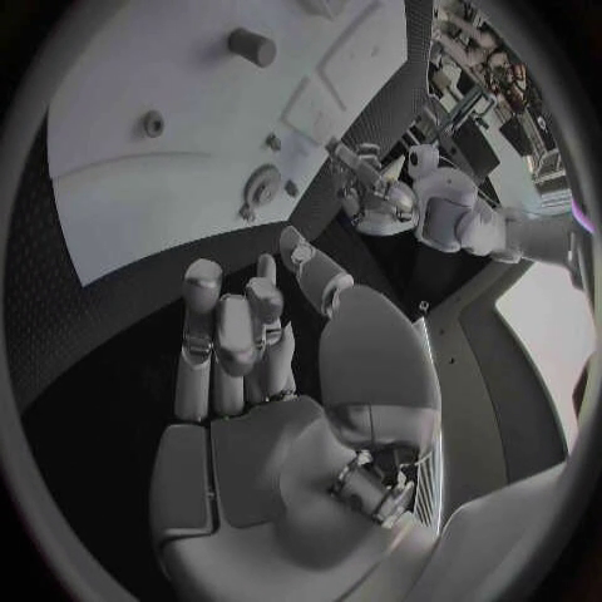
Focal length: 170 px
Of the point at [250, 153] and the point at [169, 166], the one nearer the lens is the point at [169, 166].
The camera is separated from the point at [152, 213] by 13 cm.
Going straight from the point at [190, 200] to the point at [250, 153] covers 8 cm.
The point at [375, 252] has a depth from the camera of 257 cm.
